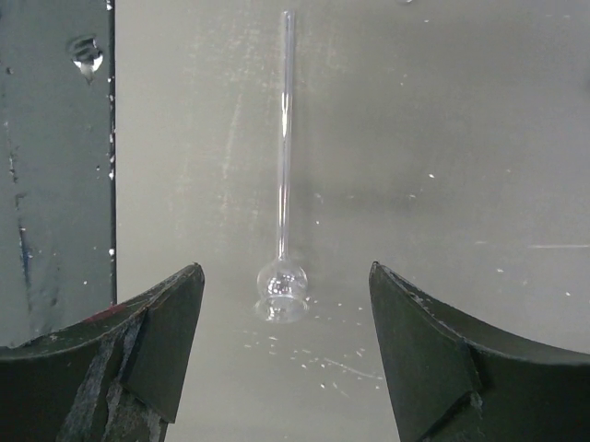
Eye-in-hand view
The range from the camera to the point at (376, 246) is 9.0 in.
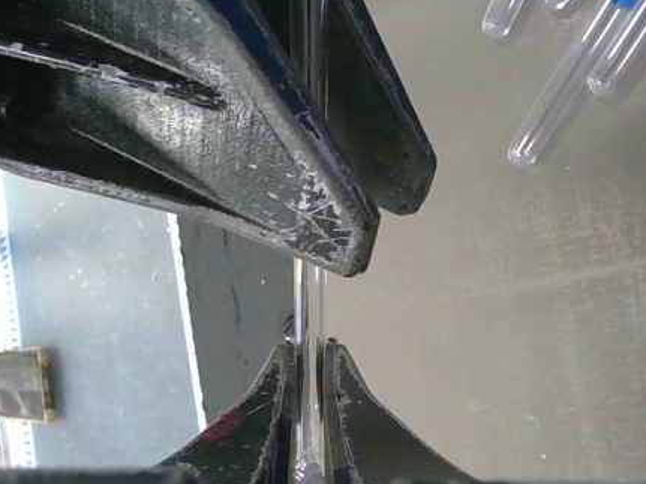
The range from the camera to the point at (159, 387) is 18.1 in.
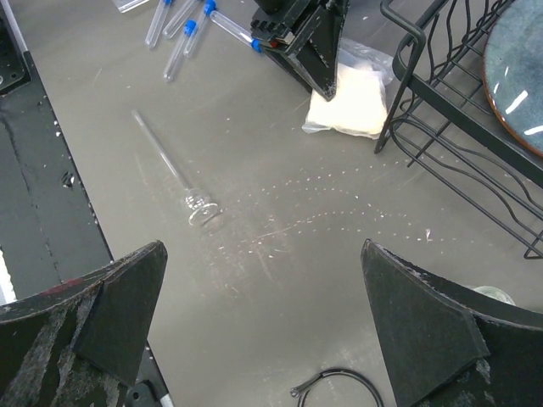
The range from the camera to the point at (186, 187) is 15.0 in.
